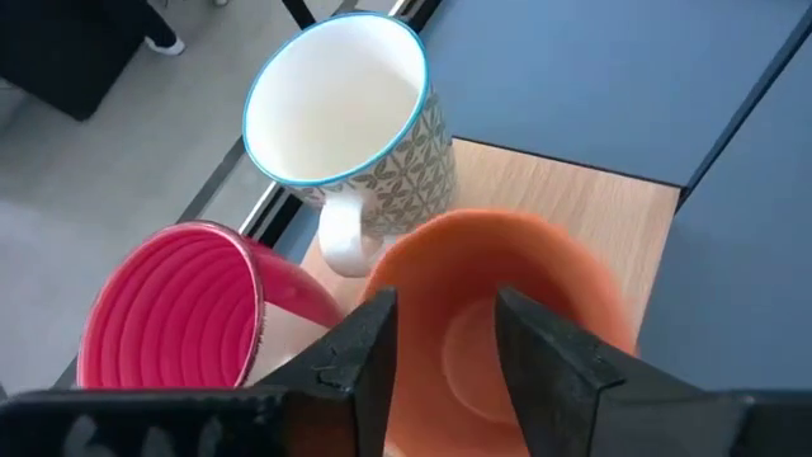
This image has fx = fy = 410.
does the gripper's pointing line pass within 0.027m of the patterned white mug at pixel [343, 114]
(Y/N)
Answer:
N.
How much left-right adjustment before the fingers are lined up with the red ribbed mug at pixel [171, 305]? Give it in m.
Answer:
Left: 0.116m.
Where is the red ribbed mug at pixel [171, 305] vertically relative to where my hand is pointing, in the wrist camera image? Give it in m.
Answer:
Down: 0.037m.
What's the remaining forward stroke to the patterned white mug at pixel [343, 114]? Give it in m.
Answer:
Around 0.070m.
How far forward is the red ribbed mug at pixel [171, 305], measured from the fingertips along where the gripper points? Give it in m.
Answer:
Around 0.063m.
